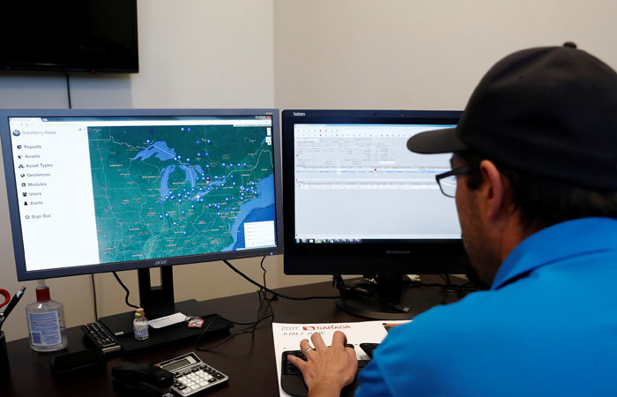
What's the distance from my viewpoint to the monitor stand @ [160, 309]? Approximately 1.45 metres.
distance from the hand sanitizer bottle @ [46, 321] to the remote control @ [100, 337]? Approximately 0.10 metres.
Which is nearer to the camera, would you say: the remote control @ [100, 337] or the eyeglasses @ [451, 180]? The eyeglasses.
